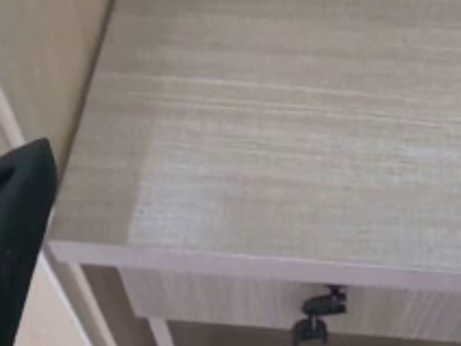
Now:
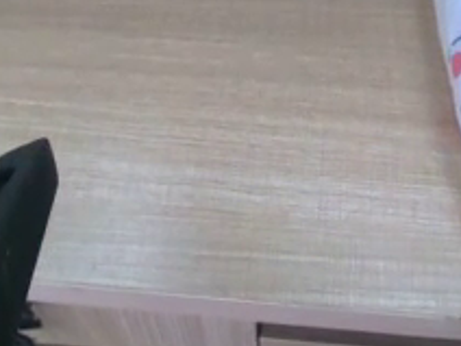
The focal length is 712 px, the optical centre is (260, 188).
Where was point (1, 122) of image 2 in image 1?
[294, 110]
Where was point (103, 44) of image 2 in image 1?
[373, 33]
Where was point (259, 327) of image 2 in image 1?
out of view
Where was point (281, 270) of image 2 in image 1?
out of view
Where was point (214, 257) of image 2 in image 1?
out of view
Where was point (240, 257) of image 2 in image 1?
out of view
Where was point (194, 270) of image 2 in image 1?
out of view
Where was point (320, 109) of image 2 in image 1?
out of view
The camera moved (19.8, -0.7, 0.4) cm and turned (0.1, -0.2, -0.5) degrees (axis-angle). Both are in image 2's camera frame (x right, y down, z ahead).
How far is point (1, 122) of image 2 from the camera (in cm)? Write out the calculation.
Match in image 1: (294, 110)
Lens distortion: small
With the camera's turn undone = (294, 110) rotated by (-0.1, 0.2, 0.5) degrees = (297, 112)
Parallax in x = 297 - 1 = 296 px
Pixels from centre = 297 - 260 = 37 px
Depth = (focal length · move right - pixels from centre · move ahead) / parallax = (712 · 19.8 - 37 · 0.4) / 296 = (14097.6 - 14.8) / 296 = 14082.8 / 296 = 47.6 cm
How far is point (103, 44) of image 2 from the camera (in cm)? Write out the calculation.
Match in image 1: (373, 33)
Lens distortion: small
With the camera's turn undone = (373, 33) rotated by (-0.1, 0.2, 0.5) degrees = (377, 35)
Parallax in x = 377 - 103 = 274 px
Pixels from centre = 377 - 260 = 117 px
Depth = (focal length · move right - pixels from centre · move ahead) / parallax = (712 · 19.8 - 117 · 0.4) / 274 = (14097.6 - 46.8) / 274 = 14050.8 / 274 = 51.3 cm
